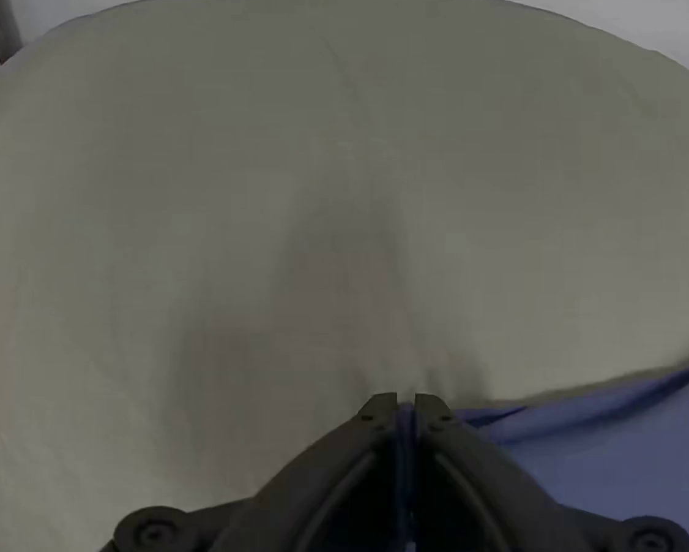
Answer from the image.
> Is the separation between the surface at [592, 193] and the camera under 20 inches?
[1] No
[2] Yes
[2] Yes
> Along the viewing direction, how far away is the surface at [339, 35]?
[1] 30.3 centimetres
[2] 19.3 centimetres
[1] 30.3 centimetres
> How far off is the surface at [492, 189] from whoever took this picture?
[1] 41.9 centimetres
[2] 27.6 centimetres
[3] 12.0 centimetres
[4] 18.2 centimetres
[4] 18.2 centimetres
